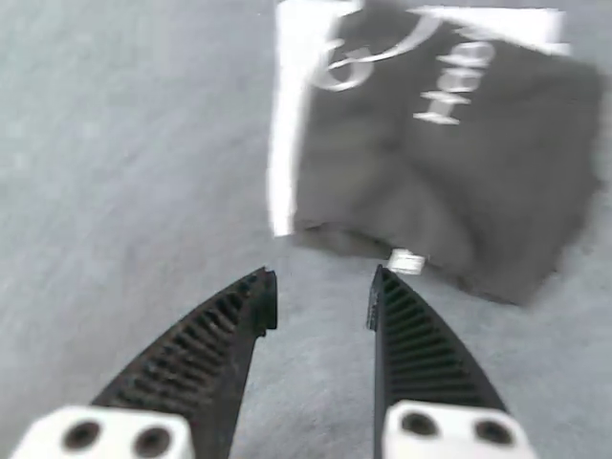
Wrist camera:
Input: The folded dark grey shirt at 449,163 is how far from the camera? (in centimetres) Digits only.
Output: 25.6
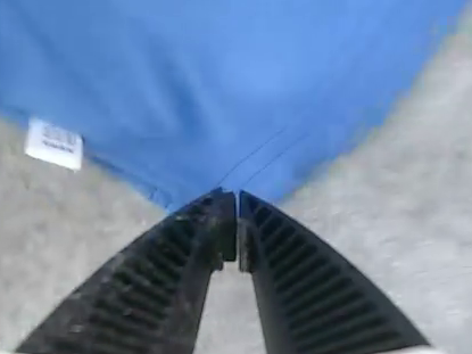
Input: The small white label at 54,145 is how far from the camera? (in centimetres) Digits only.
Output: 17.7
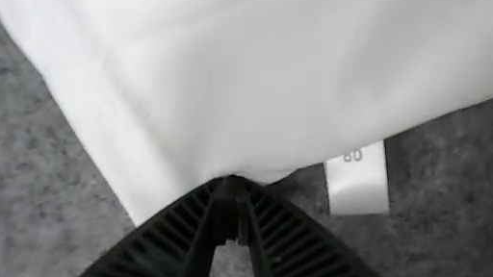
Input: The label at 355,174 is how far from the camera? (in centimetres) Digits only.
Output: 11.9
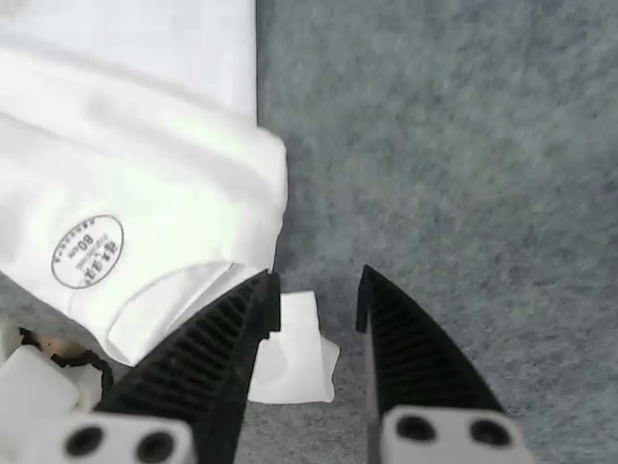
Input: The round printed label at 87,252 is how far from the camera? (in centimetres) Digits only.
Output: 19.4
